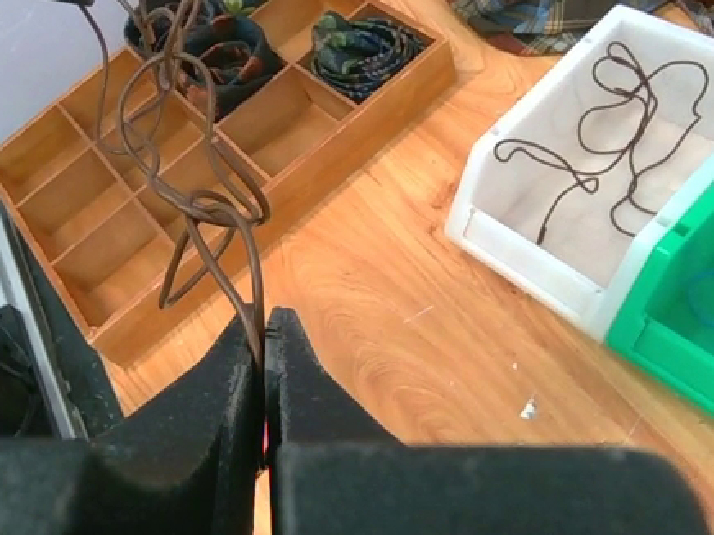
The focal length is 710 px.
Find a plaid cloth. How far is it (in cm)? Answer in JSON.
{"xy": [369, 46], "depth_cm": 53.7}
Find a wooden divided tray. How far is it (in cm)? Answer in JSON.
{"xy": [99, 228], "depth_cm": 54.9}
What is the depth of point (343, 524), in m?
0.03
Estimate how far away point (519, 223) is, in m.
0.48
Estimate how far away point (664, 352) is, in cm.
36.6
